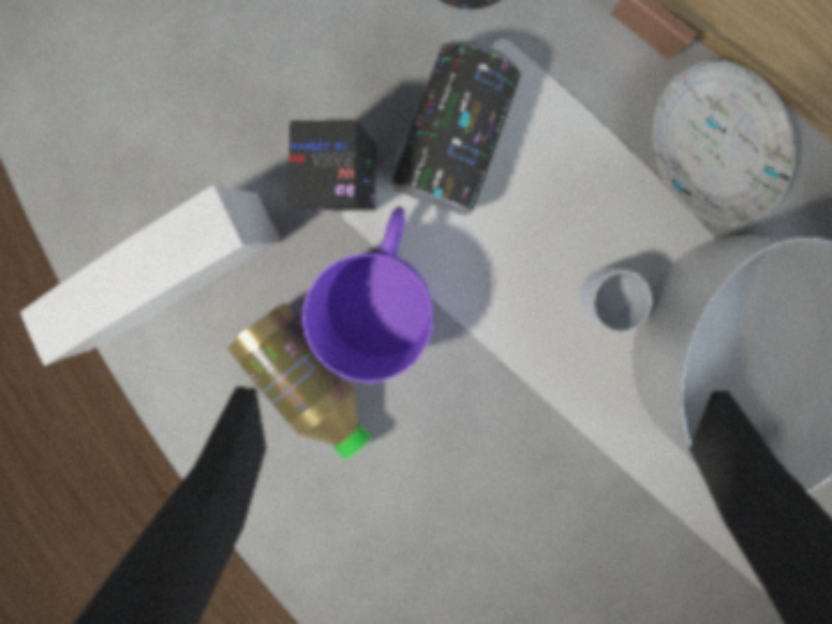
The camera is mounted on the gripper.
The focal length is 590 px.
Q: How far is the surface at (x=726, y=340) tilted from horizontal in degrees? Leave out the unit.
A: 0
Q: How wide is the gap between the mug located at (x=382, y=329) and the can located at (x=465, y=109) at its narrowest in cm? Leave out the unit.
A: 1.0
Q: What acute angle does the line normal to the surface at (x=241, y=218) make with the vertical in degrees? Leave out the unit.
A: 89
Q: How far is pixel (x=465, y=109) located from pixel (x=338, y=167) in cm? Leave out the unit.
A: 10.5
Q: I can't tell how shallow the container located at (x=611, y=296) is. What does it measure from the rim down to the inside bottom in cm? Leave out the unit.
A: 4.5
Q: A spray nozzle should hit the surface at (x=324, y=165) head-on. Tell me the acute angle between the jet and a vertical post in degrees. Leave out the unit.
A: 0
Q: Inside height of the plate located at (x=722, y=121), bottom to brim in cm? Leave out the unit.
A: 1.5
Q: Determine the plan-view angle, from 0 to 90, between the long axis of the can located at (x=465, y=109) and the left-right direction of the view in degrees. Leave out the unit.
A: 70
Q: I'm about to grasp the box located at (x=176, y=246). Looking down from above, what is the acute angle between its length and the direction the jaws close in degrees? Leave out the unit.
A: 29
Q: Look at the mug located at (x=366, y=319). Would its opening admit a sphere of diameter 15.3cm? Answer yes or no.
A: No
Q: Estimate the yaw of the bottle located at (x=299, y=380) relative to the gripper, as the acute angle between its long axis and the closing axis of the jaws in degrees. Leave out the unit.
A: 49
